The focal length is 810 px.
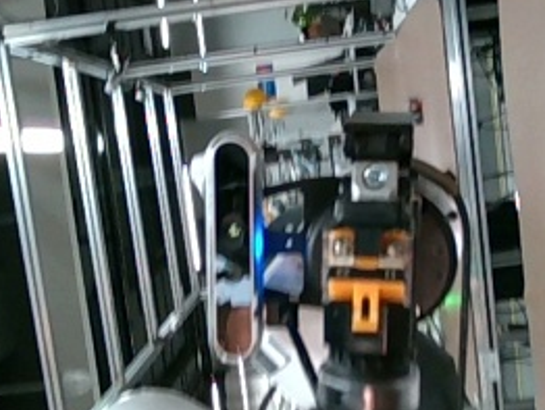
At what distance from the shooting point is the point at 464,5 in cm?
203.5

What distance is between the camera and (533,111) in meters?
1.284

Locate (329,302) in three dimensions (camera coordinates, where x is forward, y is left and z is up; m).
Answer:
(0.313, -0.022, -0.038)

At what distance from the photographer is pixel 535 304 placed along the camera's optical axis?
1.415 meters

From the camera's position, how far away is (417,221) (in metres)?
0.342

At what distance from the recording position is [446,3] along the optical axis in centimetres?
203.2

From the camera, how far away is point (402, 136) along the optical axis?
314 mm

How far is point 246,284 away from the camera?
391mm

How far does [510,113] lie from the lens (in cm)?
143.2

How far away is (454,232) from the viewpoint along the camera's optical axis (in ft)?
1.244
